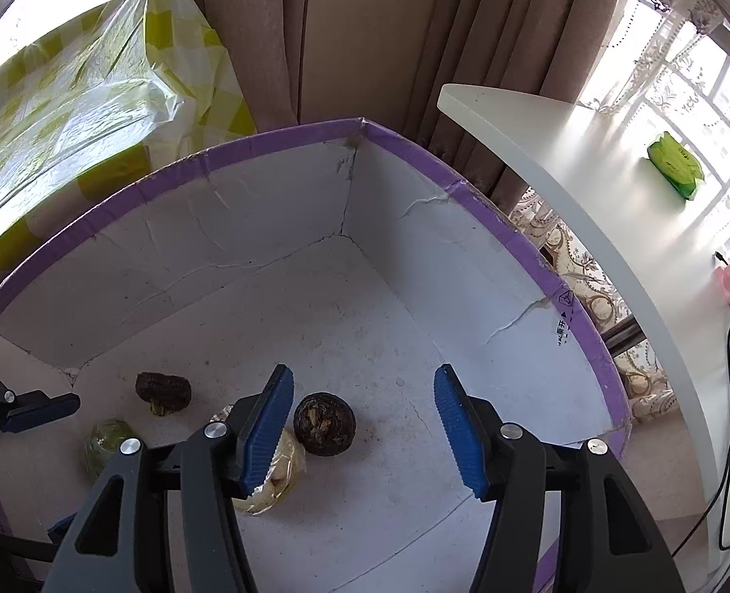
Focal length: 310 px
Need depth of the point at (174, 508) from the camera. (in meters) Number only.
0.139

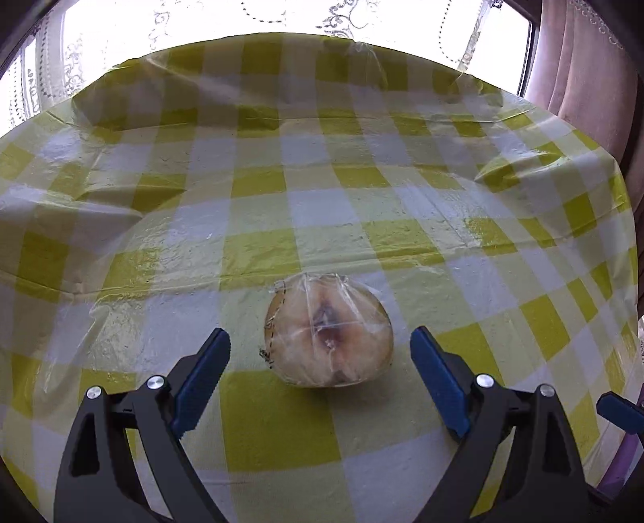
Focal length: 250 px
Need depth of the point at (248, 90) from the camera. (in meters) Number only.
0.273

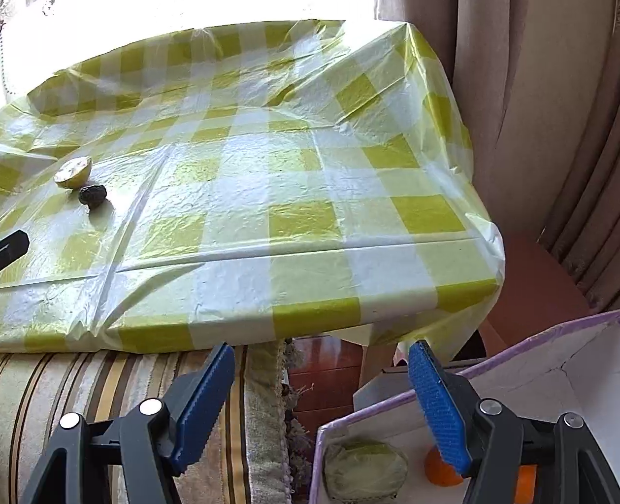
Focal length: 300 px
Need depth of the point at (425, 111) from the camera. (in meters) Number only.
0.295

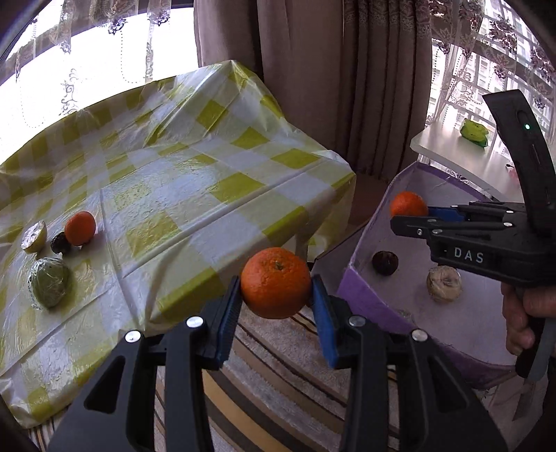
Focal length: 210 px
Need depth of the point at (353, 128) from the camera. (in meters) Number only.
0.775

